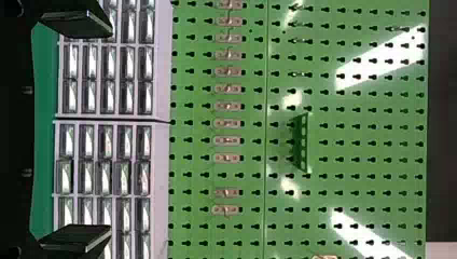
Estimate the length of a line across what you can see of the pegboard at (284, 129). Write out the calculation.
Physical size ≈ 75.9 cm
Edge pixels: (171, 129), (426, 129)
Size in pixels = 426 - 171 = 255 px
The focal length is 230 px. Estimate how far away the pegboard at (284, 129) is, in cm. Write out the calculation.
Depth = focal length × physical size / size in pixels = 230 × 75.9 / 255 = 68.5 cm
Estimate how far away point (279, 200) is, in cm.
67.7
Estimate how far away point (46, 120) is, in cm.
48.8
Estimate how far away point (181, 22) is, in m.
0.671
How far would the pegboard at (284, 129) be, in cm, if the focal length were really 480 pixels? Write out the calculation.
Depth = focal length × physical size / size in pixels = 480 × 75.9 / 255 = 142.9 cm
